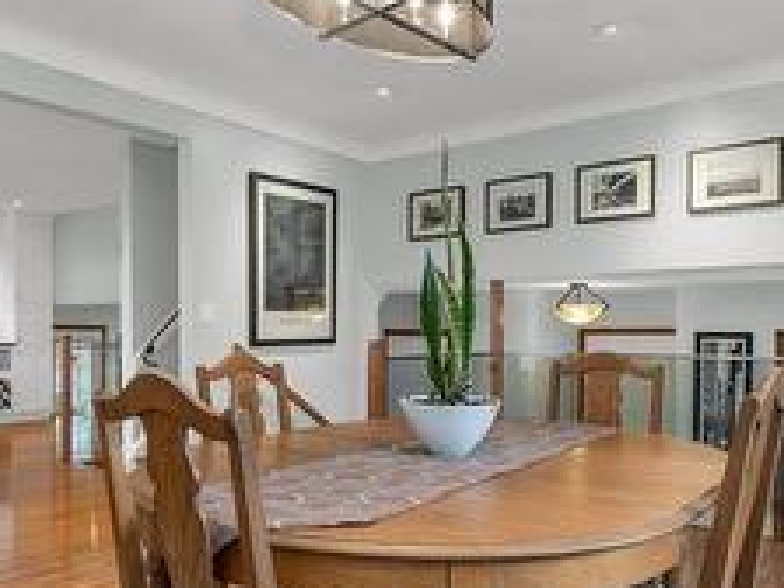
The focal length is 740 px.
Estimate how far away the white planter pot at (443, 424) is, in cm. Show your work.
Edge pixels: (399, 407), (499, 410)
Real size ≈ 25.2 cm
Size in the image = √((499 − 399)² + (410 − 407)²) = 100 px
Depth = focal length × real size / size in the image = 740 × 25.2 / 100 = 186.5 cm
